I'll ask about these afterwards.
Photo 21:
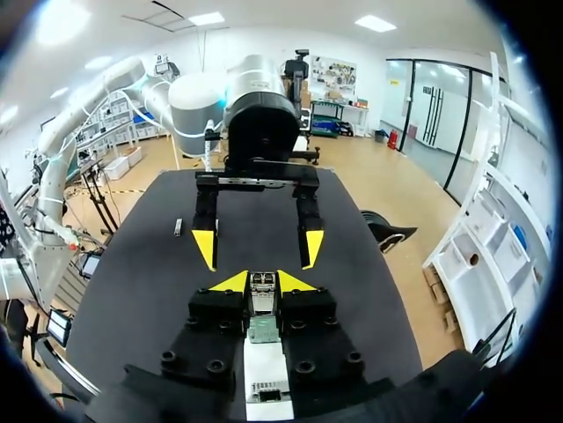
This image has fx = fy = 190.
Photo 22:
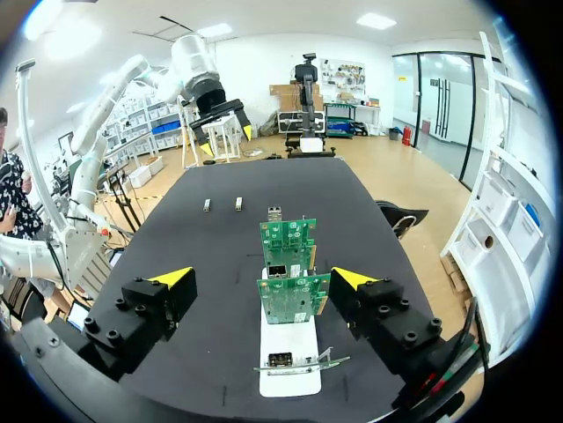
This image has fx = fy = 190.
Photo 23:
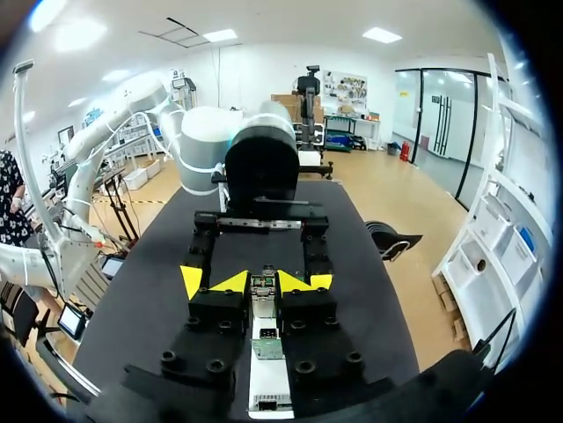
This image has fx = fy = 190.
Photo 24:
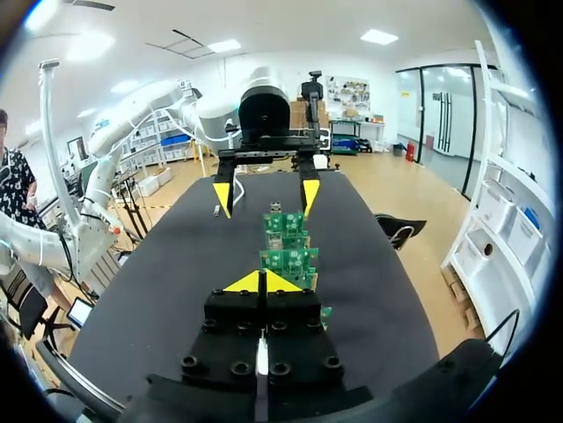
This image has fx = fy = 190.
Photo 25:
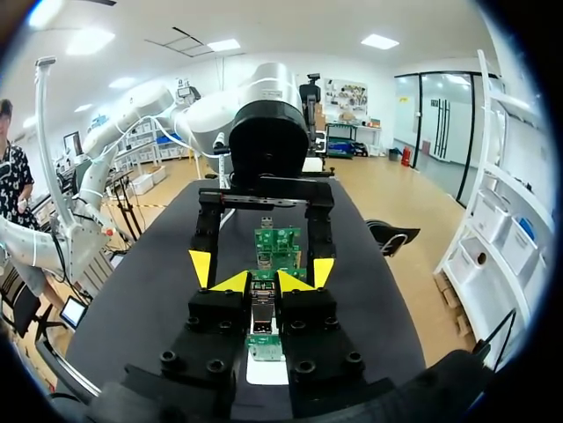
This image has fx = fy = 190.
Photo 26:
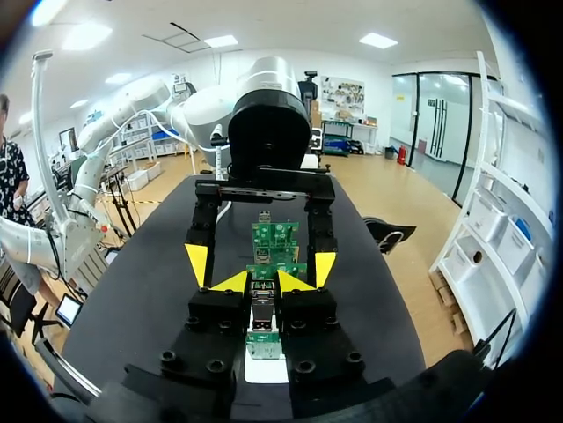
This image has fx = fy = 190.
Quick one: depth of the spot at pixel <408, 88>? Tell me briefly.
Depth: 9 feet.

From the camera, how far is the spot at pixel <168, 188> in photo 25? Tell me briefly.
The camera is 9 feet from the spot at pixel <168, 188> in photo 25.

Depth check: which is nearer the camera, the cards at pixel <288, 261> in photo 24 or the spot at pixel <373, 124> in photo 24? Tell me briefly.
The cards at pixel <288, 261> in photo 24 is closer.

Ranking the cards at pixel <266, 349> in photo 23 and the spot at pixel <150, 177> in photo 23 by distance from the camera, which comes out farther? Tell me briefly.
The spot at pixel <150, 177> in photo 23, I'd say.

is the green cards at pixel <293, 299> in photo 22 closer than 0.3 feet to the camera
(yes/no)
No.

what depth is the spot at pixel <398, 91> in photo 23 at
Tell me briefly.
Approximately 10 feet.

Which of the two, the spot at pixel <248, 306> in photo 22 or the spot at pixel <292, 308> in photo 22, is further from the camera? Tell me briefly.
The spot at pixel <248, 306> in photo 22 is more distant.

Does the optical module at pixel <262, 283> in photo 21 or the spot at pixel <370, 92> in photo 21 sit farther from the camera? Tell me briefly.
The spot at pixel <370, 92> in photo 21 is further away.

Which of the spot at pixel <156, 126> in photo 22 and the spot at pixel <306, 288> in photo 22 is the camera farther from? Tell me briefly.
The spot at pixel <156, 126> in photo 22.

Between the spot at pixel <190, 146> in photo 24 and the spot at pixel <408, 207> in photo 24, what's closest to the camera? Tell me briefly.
It looks like the spot at pixel <408, 207> in photo 24 is nearer.

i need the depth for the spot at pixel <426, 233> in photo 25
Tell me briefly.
Maybe 5 feet.

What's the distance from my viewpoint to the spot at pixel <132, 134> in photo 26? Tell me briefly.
Roughly 13 feet from the viewpoint.

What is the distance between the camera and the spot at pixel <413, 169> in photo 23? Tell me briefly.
I'd estimate 10 feet.

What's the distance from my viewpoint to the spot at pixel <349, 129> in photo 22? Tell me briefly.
Around 12 feet.

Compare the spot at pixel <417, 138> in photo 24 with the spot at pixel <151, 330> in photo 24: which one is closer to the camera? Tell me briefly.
The spot at pixel <151, 330> in photo 24 is closest.

